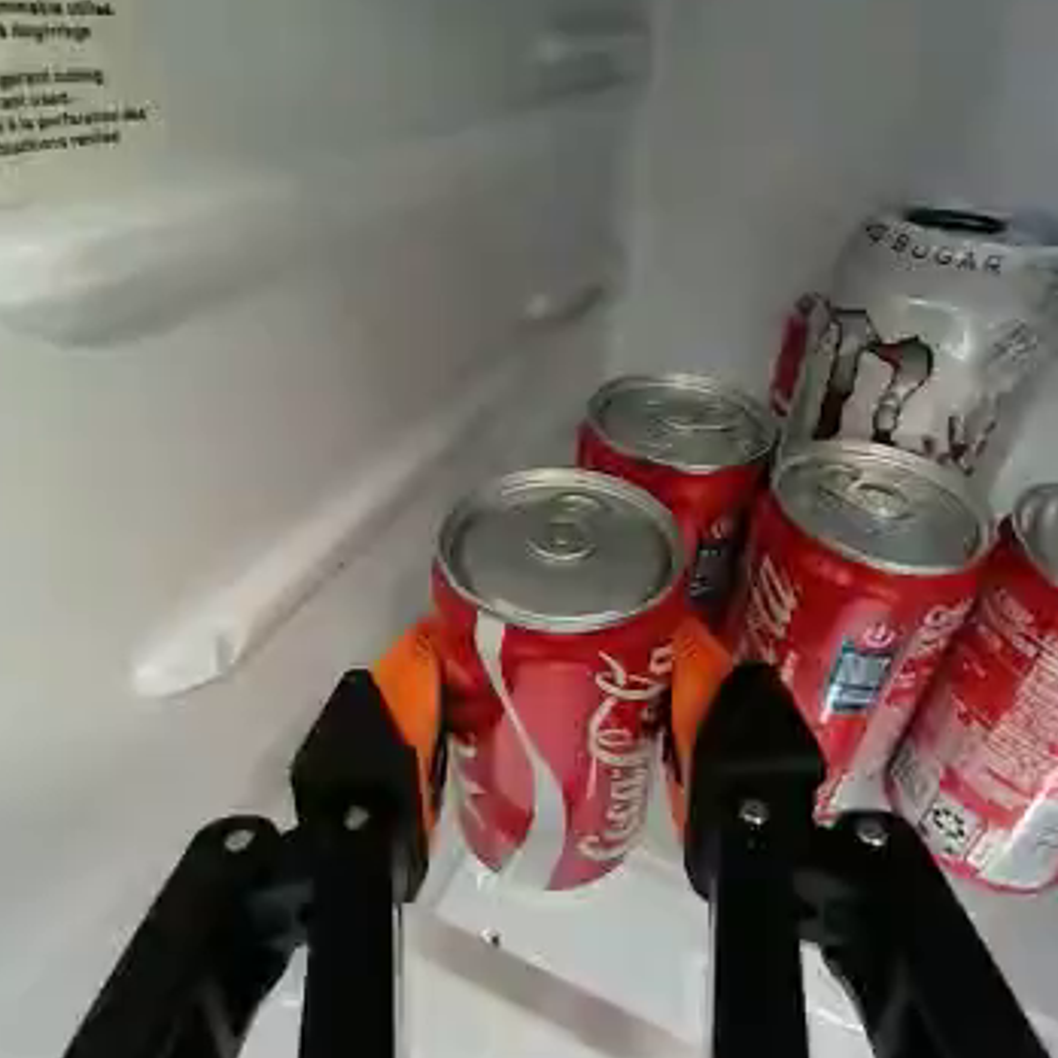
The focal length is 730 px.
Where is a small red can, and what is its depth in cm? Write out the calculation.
Position in the image: (874, 536)
Edge pixels: (746, 583), (936, 666)
Apparent size = sqrt((936 - 746)^2 + (666 - 583)^2) = 207 px
Real size ≈ 4.9 cm
Depth = focal length * real size / apparent size = 730 * 4.9 / 207 = 17.3 cm
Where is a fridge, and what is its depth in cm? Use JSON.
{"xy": [28, 396], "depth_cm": 11.2}
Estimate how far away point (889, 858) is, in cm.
11.7
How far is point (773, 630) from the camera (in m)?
0.18
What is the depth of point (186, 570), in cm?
15.3
